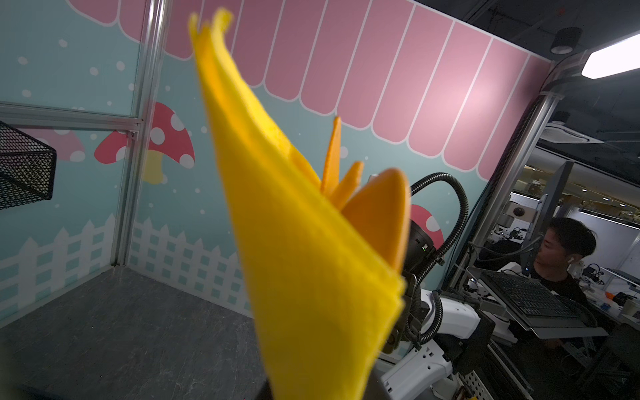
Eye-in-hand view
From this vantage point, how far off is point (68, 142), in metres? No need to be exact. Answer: 0.51 metres
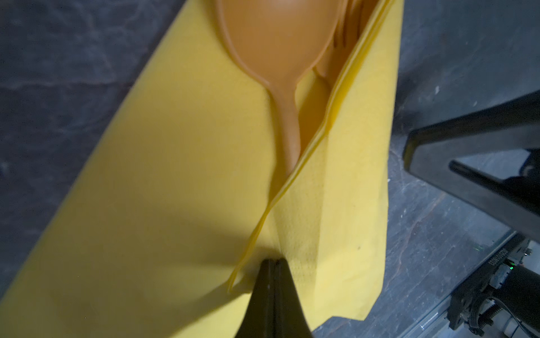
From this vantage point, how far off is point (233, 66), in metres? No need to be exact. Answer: 0.06 metres
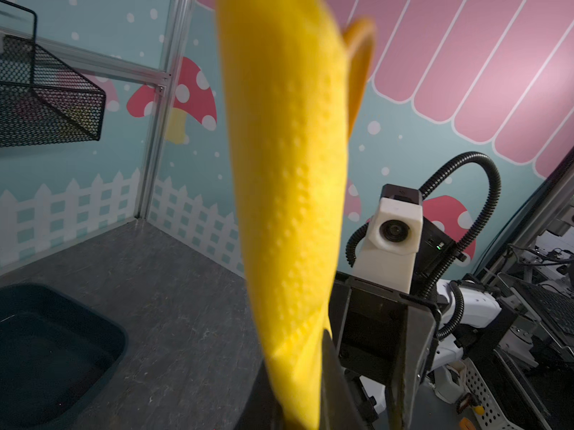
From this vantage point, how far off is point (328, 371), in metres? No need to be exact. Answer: 0.07 metres
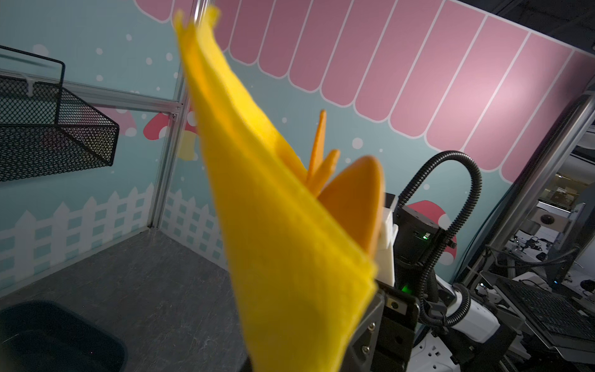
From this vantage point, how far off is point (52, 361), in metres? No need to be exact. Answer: 0.41 metres
